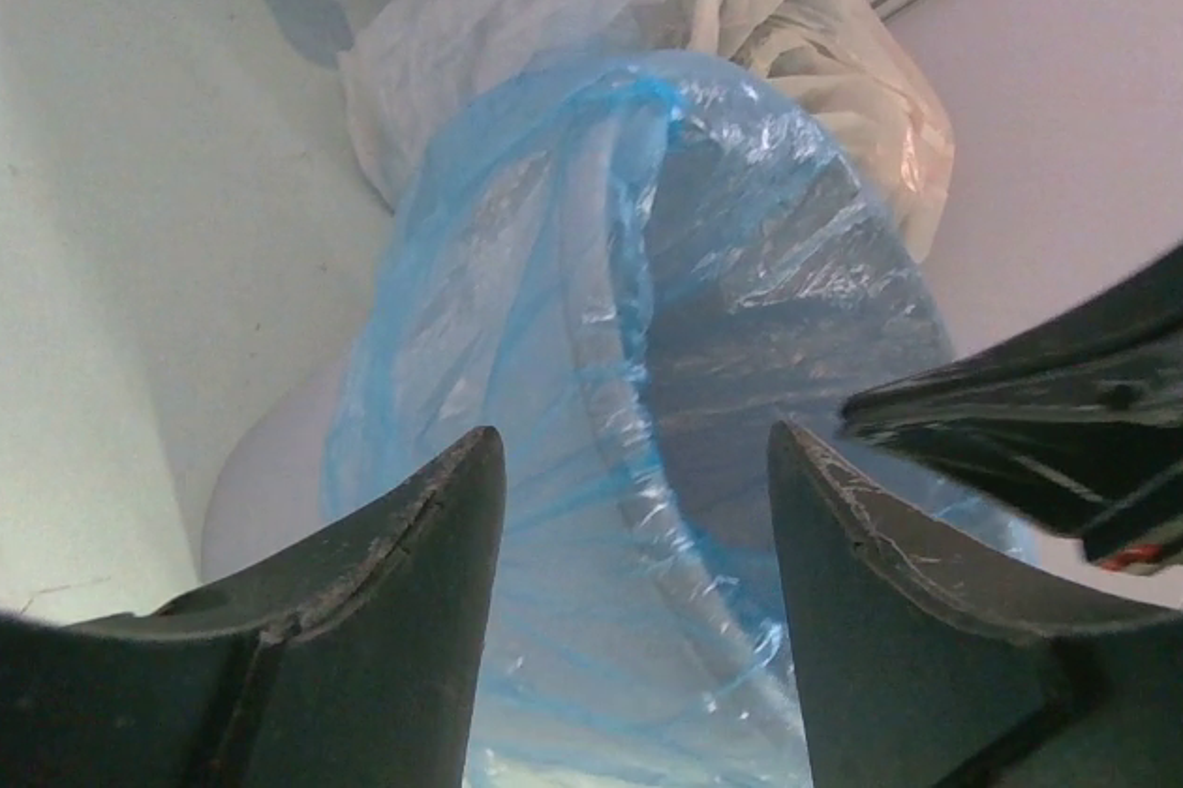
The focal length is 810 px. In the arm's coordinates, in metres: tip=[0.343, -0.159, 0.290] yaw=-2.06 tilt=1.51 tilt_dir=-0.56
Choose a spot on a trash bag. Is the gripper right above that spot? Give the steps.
Trash bag: at (616, 336)
Where the gripper would land: (109, 669)
Gap right in the picture ≈ 0.009 m
Gap up in the picture ≈ 0.033 m
Picture right, in the arm's axes = (cos(yaw), sin(yaw)) = (cos(-2.06), sin(-2.06)) = (-0.470, -0.883)
Picture up, in the arm's axes = (-sin(yaw), cos(yaw)) = (0.883, -0.470)
Move = gap right × picture right + gap up × picture up = 0.009 × (-0.470, -0.883) + 0.033 × (0.883, -0.470) = (0.025, -0.023) m
New position = tip + move = (0.343, -0.159) + (0.025, -0.023) = (0.368, -0.182) m
Length of the move = √(0.025² + (-0.023)²) = 0.034 m
Lined up (within 0.02 m)? 0.034 ≥ 0.02, so no
